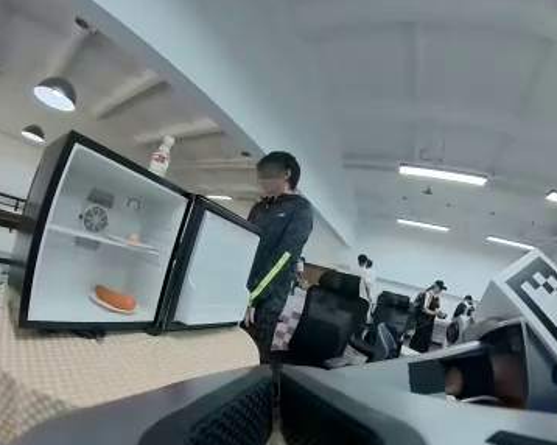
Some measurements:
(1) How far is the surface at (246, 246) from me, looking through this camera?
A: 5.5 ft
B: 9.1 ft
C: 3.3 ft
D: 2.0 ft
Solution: C
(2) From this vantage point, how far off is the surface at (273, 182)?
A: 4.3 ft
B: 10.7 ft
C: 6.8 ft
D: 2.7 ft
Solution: A
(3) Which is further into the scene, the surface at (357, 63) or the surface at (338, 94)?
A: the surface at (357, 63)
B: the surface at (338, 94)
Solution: B
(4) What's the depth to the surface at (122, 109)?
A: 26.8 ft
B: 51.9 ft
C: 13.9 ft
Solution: C
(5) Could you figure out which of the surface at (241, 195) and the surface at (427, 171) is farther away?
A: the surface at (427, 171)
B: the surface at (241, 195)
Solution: B
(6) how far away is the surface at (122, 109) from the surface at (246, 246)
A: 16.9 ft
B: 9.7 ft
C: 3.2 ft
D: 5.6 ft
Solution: A
